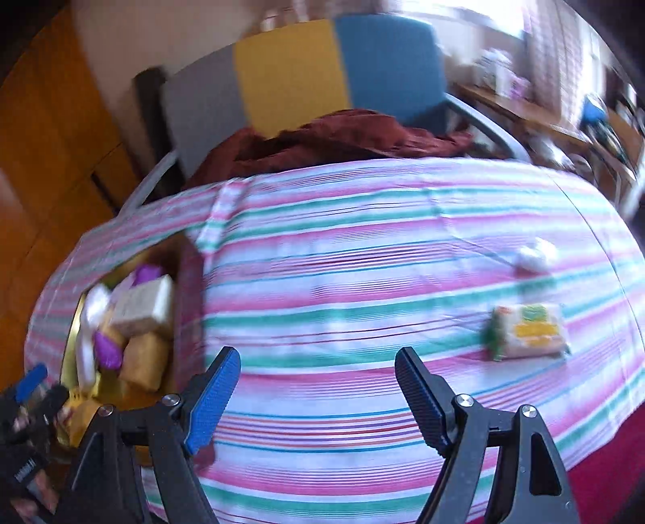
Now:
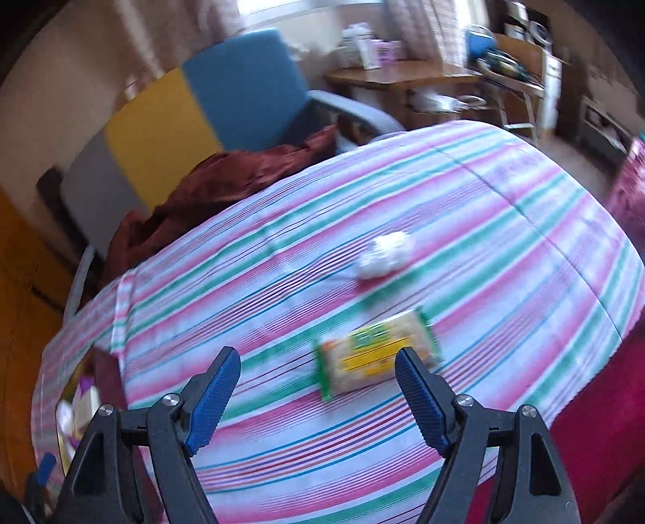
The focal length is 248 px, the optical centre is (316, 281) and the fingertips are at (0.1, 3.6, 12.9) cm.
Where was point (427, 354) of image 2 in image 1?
[564, 343]
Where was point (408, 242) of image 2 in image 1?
[555, 253]
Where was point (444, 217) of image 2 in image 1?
[570, 248]
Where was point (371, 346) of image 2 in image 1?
[534, 321]
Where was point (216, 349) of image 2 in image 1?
[369, 282]
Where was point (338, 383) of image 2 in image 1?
[507, 346]
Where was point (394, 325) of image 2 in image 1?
[548, 311]
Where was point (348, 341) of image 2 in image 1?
[518, 311]
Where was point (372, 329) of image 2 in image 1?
[535, 307]
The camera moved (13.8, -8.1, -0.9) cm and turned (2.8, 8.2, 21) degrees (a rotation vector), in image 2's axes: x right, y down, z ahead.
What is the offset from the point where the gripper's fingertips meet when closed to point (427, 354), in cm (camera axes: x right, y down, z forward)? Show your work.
Same point in image 1: (564, 343)
Lens distortion: too large to triangulate
Estimated depth ≈ 18.8 cm
Right of the camera ≈ 9.4 cm
Down from the camera ≈ 6.1 cm
Offset = (right, down, depth) − fingertips = (9.4, 6.1, 18.8) − (0.1, 3.6, 12.9) = (9.3, 2.5, 5.9) cm
Is that point where the fingertips would close? no
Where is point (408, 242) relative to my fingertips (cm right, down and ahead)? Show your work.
Same point in image 1: (555, 253)
Lens distortion: too large to triangulate
Estimated depth ≈ 24.7 cm
Right of the camera ≈ 9.6 cm
Down from the camera ≈ -4.2 cm
Offset = (right, down, depth) − fingertips = (9.6, -4.2, 24.7) − (0.1, 3.6, 12.9) = (9.5, -7.8, 11.8) cm
Is that point where the fingertips would close? no
